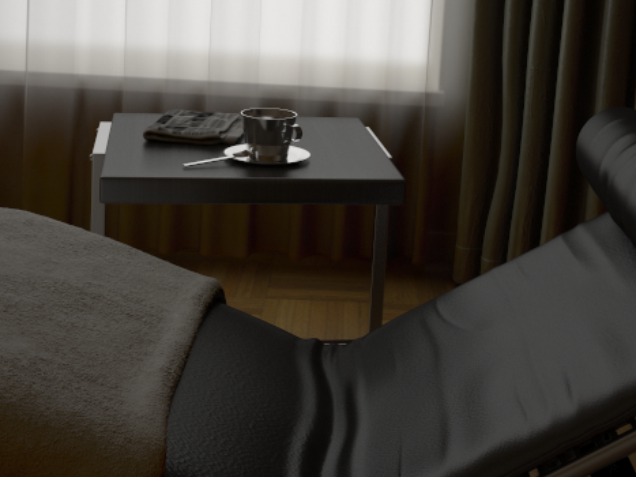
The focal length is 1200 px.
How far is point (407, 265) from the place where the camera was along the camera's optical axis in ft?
10.7

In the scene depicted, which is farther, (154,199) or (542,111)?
(542,111)

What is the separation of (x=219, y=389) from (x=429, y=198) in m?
1.59

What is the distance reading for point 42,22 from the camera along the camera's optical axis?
9.79 feet

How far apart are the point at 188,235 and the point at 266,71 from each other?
472 mm

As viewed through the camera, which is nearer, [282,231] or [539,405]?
[539,405]

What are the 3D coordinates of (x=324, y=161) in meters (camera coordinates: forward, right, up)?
(2.12, 0.01, 0.13)

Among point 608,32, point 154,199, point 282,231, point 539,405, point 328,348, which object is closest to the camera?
point 539,405

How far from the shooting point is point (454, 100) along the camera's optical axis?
119 inches

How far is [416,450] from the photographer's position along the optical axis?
143 cm

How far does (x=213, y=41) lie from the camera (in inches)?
117

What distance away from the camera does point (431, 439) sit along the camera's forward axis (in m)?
1.43

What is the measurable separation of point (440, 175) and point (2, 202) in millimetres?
1109

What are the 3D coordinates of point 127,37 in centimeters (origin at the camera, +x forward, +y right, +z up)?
(299, -47, 50)

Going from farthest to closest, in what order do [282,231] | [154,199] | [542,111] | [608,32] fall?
[282,231]
[542,111]
[608,32]
[154,199]

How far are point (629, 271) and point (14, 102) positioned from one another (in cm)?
196

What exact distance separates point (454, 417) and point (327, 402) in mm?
259

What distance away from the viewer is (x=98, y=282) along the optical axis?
1.66m

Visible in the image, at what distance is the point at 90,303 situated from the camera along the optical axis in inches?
62.4

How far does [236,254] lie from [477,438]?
1824 millimetres

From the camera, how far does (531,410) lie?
1358mm

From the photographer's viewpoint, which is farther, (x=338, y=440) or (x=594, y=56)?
(x=594, y=56)

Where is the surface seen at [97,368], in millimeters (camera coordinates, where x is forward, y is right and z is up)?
(1432, -248, -144)
